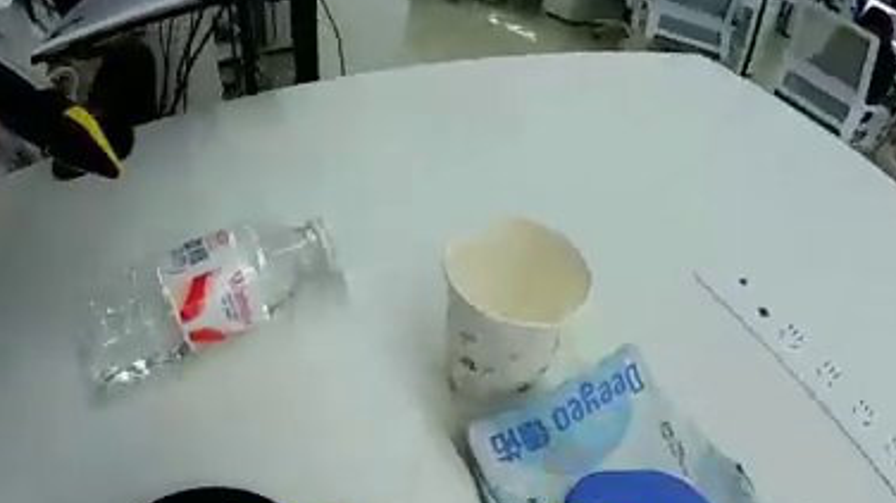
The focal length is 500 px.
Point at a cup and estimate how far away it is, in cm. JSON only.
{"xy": [515, 275], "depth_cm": 25.2}
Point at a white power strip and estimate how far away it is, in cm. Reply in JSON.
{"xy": [849, 401], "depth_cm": 26.5}
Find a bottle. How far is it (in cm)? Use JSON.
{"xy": [208, 292], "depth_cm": 24.9}
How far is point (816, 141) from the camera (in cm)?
60.6
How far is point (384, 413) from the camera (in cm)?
25.7
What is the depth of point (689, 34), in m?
2.296
